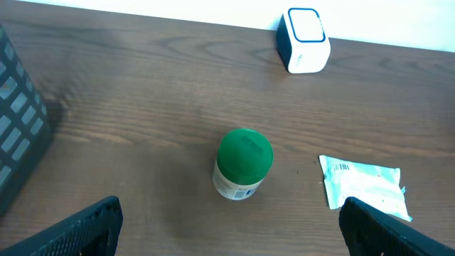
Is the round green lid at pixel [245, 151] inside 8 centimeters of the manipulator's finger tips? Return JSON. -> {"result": false}
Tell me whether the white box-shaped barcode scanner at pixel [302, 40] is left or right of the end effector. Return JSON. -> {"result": "right"}
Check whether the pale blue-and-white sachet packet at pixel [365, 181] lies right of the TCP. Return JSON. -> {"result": true}
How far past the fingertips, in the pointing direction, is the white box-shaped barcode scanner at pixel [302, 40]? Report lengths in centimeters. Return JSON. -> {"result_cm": 41.9}
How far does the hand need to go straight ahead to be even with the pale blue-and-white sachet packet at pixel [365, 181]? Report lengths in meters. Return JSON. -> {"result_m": 0.204}
